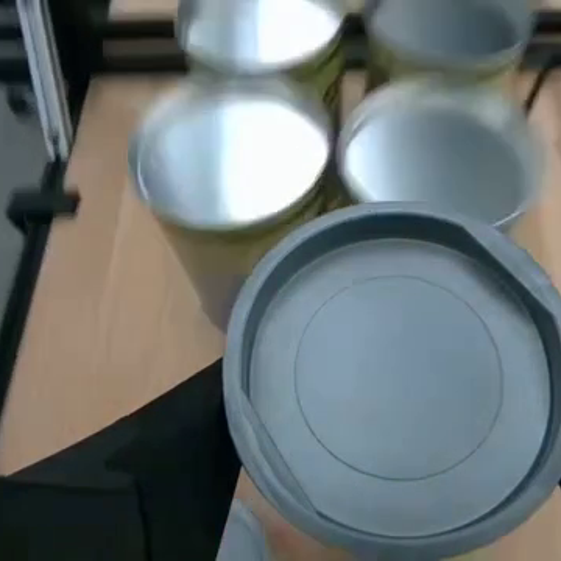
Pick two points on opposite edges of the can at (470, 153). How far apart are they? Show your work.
Physical size ≈ 6.8 cm
Edge pixels: (344, 129), (542, 167)
Size in the image = √((542 - 344)² + (167 - 129)²) = 202 px
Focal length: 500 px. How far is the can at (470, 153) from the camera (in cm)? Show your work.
Distance = focal length × physical size / size in the image = 500 × 6.8 / 202 = 16.8 cm
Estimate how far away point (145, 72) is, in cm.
52.8
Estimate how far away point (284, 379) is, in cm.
9.0
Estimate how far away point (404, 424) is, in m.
0.09
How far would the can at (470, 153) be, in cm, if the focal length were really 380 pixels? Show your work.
Distance = focal length × physical size / size in the image = 380 × 6.8 / 202 = 12.8 cm
